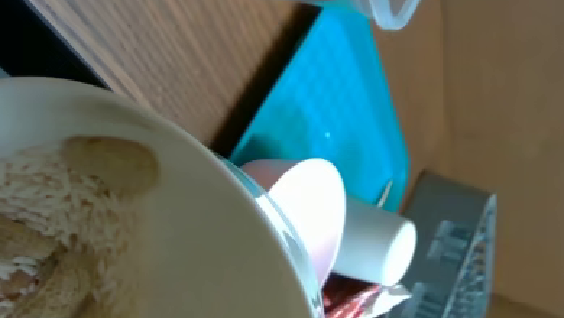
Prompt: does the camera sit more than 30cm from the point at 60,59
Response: nope

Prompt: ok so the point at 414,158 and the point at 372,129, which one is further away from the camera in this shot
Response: point at 414,158

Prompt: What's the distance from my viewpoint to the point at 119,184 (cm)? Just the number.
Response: 12.4

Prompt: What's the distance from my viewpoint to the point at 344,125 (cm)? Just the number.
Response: 42.2

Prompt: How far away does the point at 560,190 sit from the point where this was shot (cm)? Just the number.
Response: 70.9

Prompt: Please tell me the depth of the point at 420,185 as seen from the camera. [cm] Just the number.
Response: 65.7

